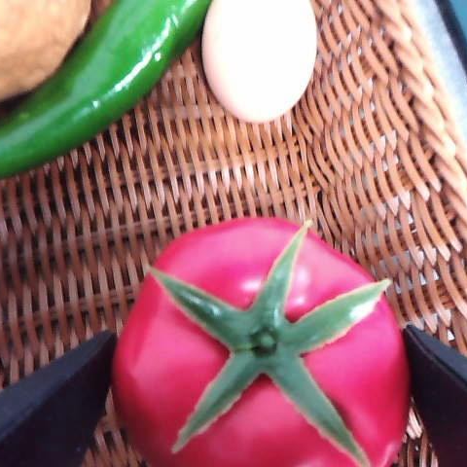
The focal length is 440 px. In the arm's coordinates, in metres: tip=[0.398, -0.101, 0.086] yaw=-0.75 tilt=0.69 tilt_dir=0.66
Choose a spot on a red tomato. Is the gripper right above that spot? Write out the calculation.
Red tomato: pixel (263, 361)
Going straight down, the gripper lands at: (263, 340)
Offset right in the picture ≈ -0.004 m
Offset up in the picture ≈ -0.006 m
Picture right, in the arm's axes = (cos(yaw), sin(yaw)) = (cos(-0.75), sin(-0.75)) = (0.732, -0.682)
Picture up, in the arm's axes = (-sin(yaw), cos(yaw)) = (0.682, 0.732)
Move = offset right × picture right + offset up × picture up = -0.004 × (0.732, -0.682) + (-0.006) × (0.682, 0.732) = (-0.007, -0.002) m
Target = tip + move = (0.398, -0.101) + (-0.007, -0.002) = (0.391, -0.103) m
Distance to move = √((-0.007)² + (-0.002)²) = 0.007 m
Lined up (within 0.02 m)? 0.007 < 0.02, so yes
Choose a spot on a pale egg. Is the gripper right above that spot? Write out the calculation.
Pale egg: pixel (258, 53)
Going straight down, the gripper lands at: (263, 340)
Offset right in the picture ≈ -0.001 m
Offset up in the picture ≈ 0.102 m
Picture right, in the arm's axes = (cos(yaw), sin(yaw)) = (cos(-0.75), sin(-0.75)) = (0.732, -0.682)
Picture up, in the arm's axes = (-sin(yaw), cos(yaw)) = (0.682, 0.732)
Move = offset right × picture right + offset up × picture up = -0.001 × (0.732, -0.682) + 0.102 × (0.682, 0.732) = (0.069, 0.075) m
Target = tip + move = (0.398, -0.101) + (0.069, 0.075) = (0.467, -0.026) m
Distance to move = √(0.069² + 0.075²) = 0.102 m
Lined up (within 0.02 m)? 0.102 ≥ 0.02, so no
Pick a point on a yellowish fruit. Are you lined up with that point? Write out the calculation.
Yellowish fruit: pixel (5, 44)
Going straight down, the gripper lands at: (263, 340)
Offset right in the picture ≈ -0.076 m
Offset up in the picture ≈ 0.083 m
Picture right, in the arm's axes = (cos(yaw), sin(yaw)) = (cos(-0.75), sin(-0.75)) = (0.732, -0.682)
Picture up, in the arm's axes = (-sin(yaw), cos(yaw)) = (0.682, 0.732)
Move = offset right × picture right + offset up × picture up = -0.076 × (0.732, -0.682) + 0.083 × (0.682, 0.732) = (0.001, 0.113) m
Target = tip + move = (0.398, -0.101) + (0.001, 0.113) = (0.399, 0.012) m
Distance to move = √(0.001² + 0.113²) = 0.113 m
Lined up (within 0.02 m)? 0.113 ≥ 0.02, so no
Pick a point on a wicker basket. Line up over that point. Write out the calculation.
Wicker basket: pixel (360, 175)
Going straight down, the gripper lands at: (263, 340)
Offset right in the picture ≈ 0.040 m
Offset up in the picture ≈ 0.064 m
Picture right, in the arm's axes = (cos(yaw), sin(yaw)) = (cos(-0.75), sin(-0.75)) = (0.732, -0.682)
Picture up, in the arm's axes = (-sin(yaw), cos(yaw)) = (0.682, 0.732)
Move = offset right × picture right + offset up × picture up = 0.040 × (0.732, -0.682) + 0.064 × (0.682, 0.732) = (0.073, 0.020) m
Target = tip + move = (0.398, -0.101) + (0.073, 0.020) = (0.471, -0.081) m
Distance to move = √(0.073² + 0.020²) = 0.076 m
Lined up before the move (within 0.02 m)? 0.076 ≥ 0.02, so no
